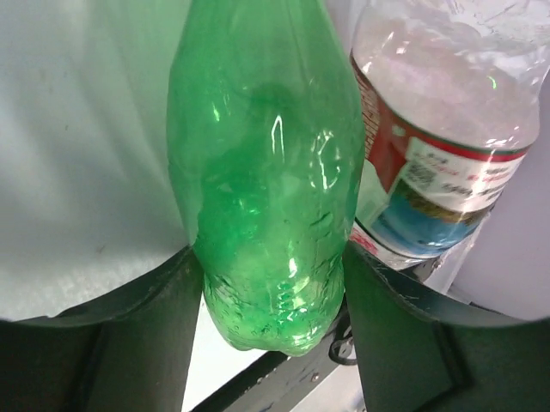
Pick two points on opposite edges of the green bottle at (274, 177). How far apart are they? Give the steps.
Physical size: about 6.4 cm
Endpoints: (170, 177), (359, 177)
Apparent size = 359 - 170 = 189 px
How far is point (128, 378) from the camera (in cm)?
7.3
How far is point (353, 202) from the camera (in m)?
0.125
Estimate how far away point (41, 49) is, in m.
0.081
